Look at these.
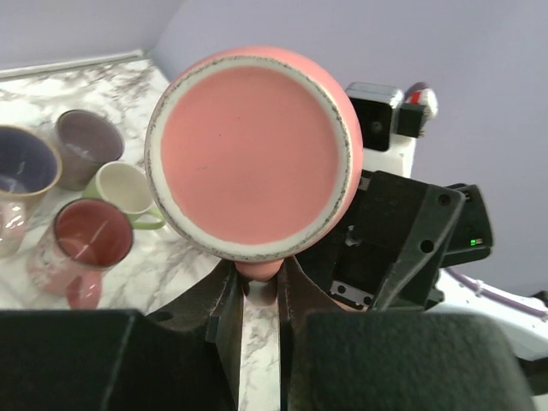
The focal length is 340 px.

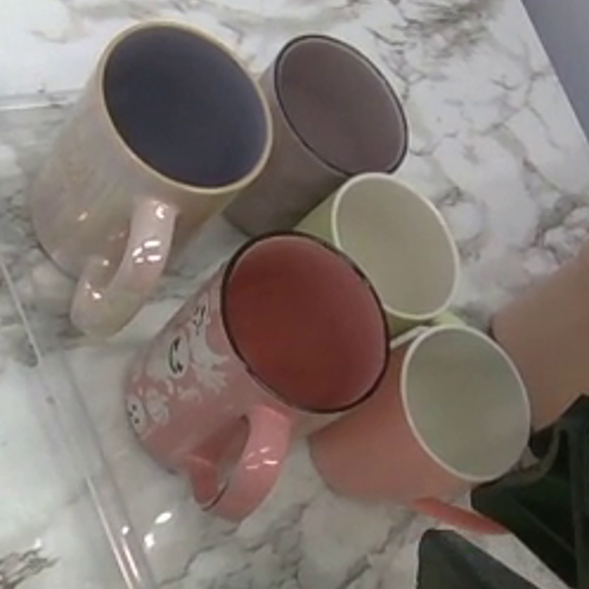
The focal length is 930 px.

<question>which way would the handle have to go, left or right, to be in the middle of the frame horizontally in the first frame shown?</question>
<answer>Right</answer>
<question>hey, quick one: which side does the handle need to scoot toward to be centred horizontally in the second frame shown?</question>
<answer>Right</answer>
